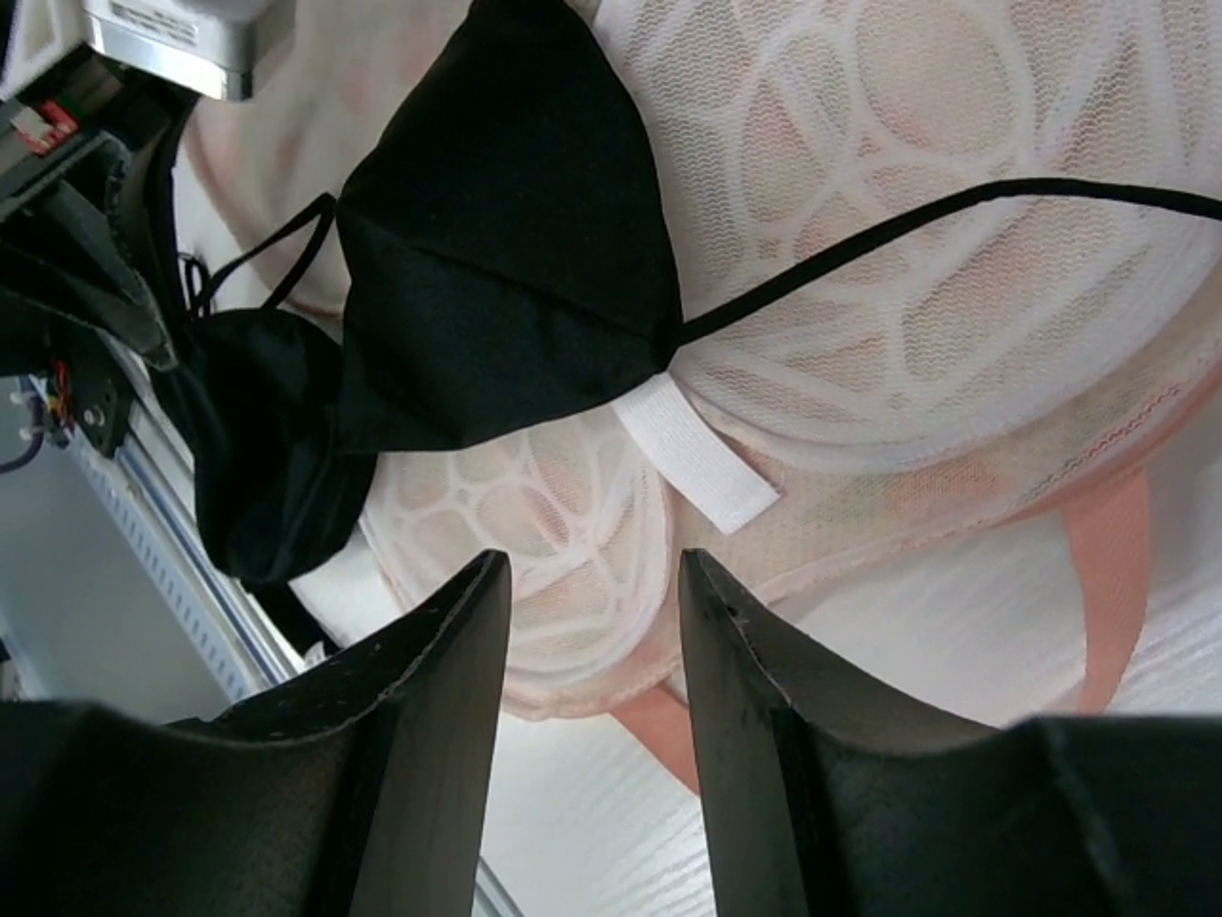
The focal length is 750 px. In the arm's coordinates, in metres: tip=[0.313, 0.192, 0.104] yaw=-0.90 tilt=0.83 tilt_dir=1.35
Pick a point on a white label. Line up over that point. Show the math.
White label: pixel (697, 455)
Going straight down, the gripper lands at: (738, 486)
Offset right in the image ≈ -0.012 m
Offset up in the image ≈ 0.008 m
Image right, in the arm's axes = (cos(yaw), sin(yaw)) = (cos(-0.90), sin(-0.90)) = (0.622, -0.783)
Image up, in the arm's axes = (-sin(yaw), cos(yaw)) = (0.783, 0.622)
Move = offset right × image right + offset up × image up = -0.012 × (0.622, -0.783) + 0.008 × (0.783, 0.622) = (-0.001, 0.014) m
New position = tip + move = (0.313, 0.192) + (-0.001, 0.014) = (0.312, 0.206) m
Length of the move = √((-0.001)² + 0.014²) = 0.014 m
Already lined up (within 0.02 m)? 0.014 < 0.02, so yes
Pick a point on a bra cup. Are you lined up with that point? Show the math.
Bra cup: pixel (516, 249)
Going straight down, the gripper lands at: (738, 486)
Offset right in the image ≈ -0.056 m
Offset up in the image ≈ 0.062 m
Image right, in the arm's axes = (cos(yaw), sin(yaw)) = (cos(-0.90), sin(-0.90)) = (0.622, -0.783)
Image up, in the arm's axes = (-sin(yaw), cos(yaw)) = (0.783, 0.622)
Move = offset right × image right + offset up × image up = -0.056 × (0.622, -0.783) + 0.062 × (0.783, 0.622) = (0.014, 0.082) m
New position = tip + move = (0.313, 0.192) + (0.014, 0.082) = (0.327, 0.274) m
Length of the move = √(0.014² + 0.082²) = 0.083 m
Lined up (within 0.02 m)? 0.083 ≥ 0.02, so no
